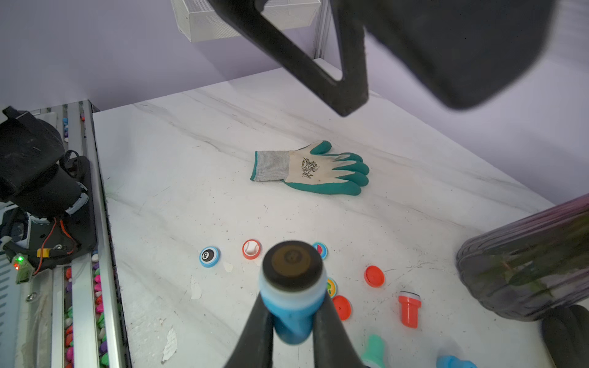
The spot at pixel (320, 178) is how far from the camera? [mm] Approximately 394 mm
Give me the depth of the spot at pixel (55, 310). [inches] Approximately 9.8 in
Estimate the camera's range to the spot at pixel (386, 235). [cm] Approximately 34.0 cm
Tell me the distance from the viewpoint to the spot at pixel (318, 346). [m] Approximately 0.065 m
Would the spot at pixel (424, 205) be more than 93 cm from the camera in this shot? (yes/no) No
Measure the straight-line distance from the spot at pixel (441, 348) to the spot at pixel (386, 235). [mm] Approximately 141 mm
